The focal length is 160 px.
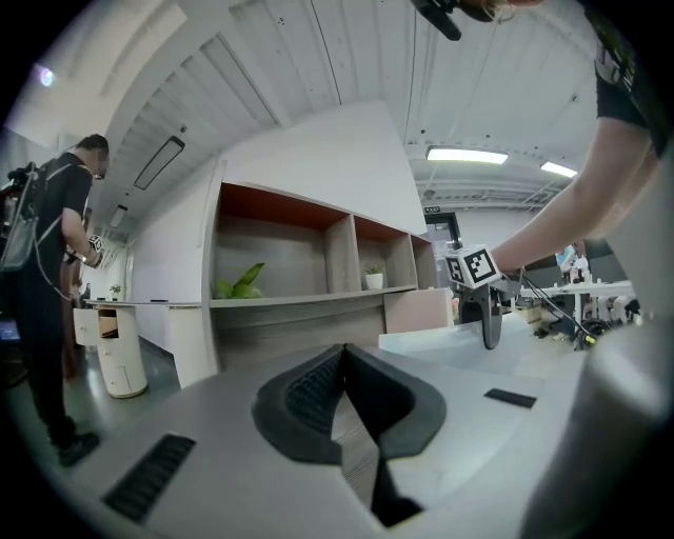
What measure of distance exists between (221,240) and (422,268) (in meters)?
0.855

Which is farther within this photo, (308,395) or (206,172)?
(206,172)

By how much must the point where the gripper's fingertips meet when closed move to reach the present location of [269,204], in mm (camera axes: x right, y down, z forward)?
(-166, -194, 211)

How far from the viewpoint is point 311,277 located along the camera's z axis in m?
0.456

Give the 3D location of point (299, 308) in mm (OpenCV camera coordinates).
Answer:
(-107, 108, 401)

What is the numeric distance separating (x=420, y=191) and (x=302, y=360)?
3.143m

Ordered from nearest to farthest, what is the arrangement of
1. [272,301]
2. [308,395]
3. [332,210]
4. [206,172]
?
[308,395] → [272,301] → [332,210] → [206,172]

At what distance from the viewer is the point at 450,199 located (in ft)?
10.039

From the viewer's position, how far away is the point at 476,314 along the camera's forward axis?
0.264m

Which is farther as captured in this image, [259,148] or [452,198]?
[452,198]

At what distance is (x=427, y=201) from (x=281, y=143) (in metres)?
3.152

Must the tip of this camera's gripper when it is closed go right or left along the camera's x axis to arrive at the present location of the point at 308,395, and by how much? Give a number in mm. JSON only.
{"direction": "left", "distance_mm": 24}

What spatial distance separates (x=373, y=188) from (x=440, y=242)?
10.515ft

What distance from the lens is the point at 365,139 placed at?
1.059 m

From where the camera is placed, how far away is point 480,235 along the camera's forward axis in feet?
10.018

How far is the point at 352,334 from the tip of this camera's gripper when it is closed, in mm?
434

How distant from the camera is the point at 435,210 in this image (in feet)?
9.133

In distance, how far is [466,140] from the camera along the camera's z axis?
59.45 inches

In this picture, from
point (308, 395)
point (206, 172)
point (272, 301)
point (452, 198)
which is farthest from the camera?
point (452, 198)

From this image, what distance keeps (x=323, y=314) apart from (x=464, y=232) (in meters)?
4.181

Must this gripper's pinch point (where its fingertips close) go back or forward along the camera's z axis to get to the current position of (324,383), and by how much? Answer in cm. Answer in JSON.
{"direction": "back", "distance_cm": 2.8}

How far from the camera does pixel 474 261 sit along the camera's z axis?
0.760 ft

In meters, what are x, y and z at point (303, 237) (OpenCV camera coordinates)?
(-0.109, -0.091, 0.460)

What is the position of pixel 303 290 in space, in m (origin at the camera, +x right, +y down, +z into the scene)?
(-0.103, 0.062, 0.436)

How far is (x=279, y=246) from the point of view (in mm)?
410

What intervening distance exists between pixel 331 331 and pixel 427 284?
0.577 meters

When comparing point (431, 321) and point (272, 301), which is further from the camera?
point (431, 321)
